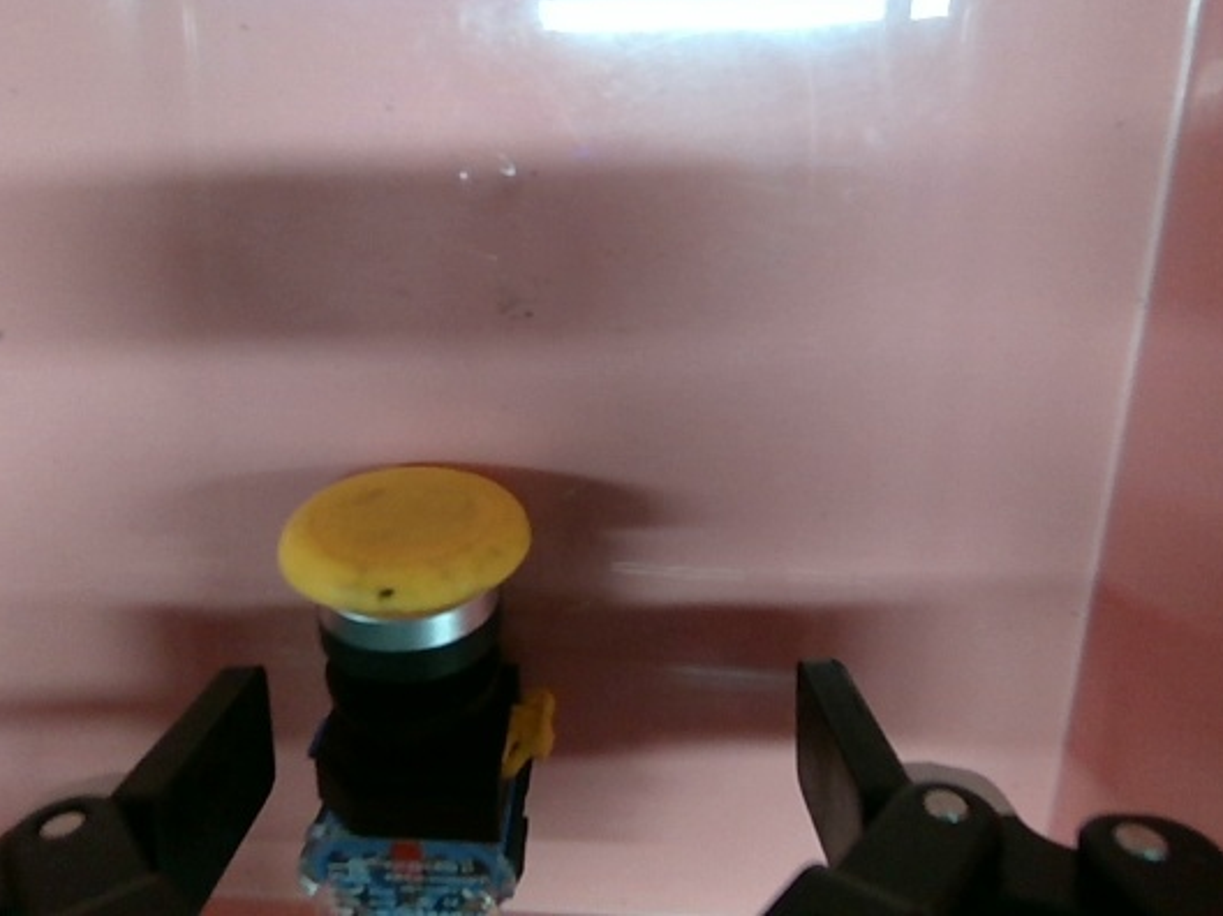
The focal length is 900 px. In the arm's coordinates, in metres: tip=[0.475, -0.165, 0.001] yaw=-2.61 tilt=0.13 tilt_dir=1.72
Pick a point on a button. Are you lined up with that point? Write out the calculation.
Button: pixel (405, 697)
Spot straight below the gripper: (536, 690)
Error right in the picture: about -0.019 m
Error up in the picture: about 0.011 m
Picture right, in the arm's axes = (cos(yaw), sin(yaw)) = (cos(-2.61), sin(-2.61)) = (-0.862, -0.507)
Picture up, in the arm's axes = (-sin(yaw), cos(yaw)) = (0.507, -0.862)
Move = error right * picture right + error up * picture up = -0.019 * (-0.862, -0.507) + 0.011 * (0.507, -0.862) = (0.022, 0.000) m
Goal = tip + move = (0.475, -0.165) + (0.022, 0.000) = (0.497, -0.165) m
Length of the move = sqrt(0.022^2 + 0.000^2) = 0.022 m
Lined up (within 0.02 m)? 0.022 >= 0.02, so no
